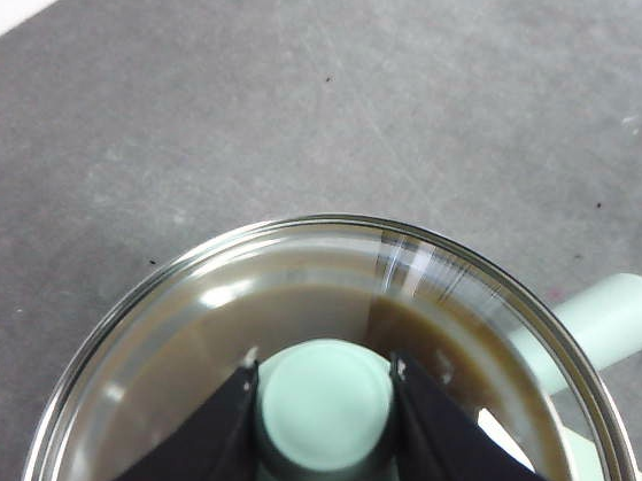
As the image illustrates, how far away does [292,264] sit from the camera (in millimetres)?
173

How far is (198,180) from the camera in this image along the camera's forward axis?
0.40m

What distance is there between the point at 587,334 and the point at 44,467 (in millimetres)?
193

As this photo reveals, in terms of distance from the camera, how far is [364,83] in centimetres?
45.6

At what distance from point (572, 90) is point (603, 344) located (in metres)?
0.32

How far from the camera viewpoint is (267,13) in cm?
50.9

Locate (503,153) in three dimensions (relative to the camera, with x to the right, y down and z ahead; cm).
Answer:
(14.4, -6.9, 41.3)

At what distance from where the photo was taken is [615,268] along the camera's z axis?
357 millimetres

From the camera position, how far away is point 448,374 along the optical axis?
160 mm

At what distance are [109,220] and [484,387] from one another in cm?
30.1

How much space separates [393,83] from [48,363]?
0.34 m

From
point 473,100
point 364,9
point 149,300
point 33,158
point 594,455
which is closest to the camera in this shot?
point 594,455

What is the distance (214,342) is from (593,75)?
0.44 metres

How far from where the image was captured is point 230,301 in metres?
0.17

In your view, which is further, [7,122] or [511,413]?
[7,122]

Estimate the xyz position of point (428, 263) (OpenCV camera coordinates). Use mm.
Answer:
(36, 8, 171)

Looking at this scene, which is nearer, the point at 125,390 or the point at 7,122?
the point at 125,390

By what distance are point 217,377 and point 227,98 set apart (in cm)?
32.8

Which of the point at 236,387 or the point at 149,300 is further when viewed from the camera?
the point at 149,300

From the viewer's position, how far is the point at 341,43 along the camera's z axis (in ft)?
1.59

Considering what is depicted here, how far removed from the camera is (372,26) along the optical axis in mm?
499

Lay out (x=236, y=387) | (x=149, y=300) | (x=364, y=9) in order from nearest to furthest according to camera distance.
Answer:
(x=236, y=387), (x=149, y=300), (x=364, y=9)

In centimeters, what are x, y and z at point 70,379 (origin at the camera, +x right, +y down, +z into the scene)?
(-7.2, 4.0, 15.0)
